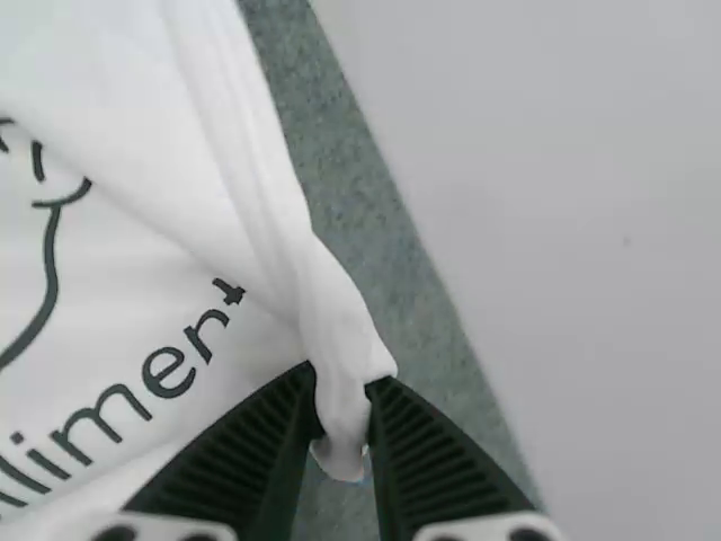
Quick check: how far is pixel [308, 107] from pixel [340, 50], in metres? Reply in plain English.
About 0.057 m apart.
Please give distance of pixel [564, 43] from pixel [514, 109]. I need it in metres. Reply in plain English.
approx 0.042 m
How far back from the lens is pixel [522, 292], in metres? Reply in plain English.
About 0.359 m.
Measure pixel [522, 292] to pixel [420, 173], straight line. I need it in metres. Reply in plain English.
It's about 0.111 m.
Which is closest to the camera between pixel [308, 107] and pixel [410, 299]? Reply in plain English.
I'd say pixel [308, 107].
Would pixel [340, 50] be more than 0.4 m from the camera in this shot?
No
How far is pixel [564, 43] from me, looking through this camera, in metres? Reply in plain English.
Estimated at 0.279 m.
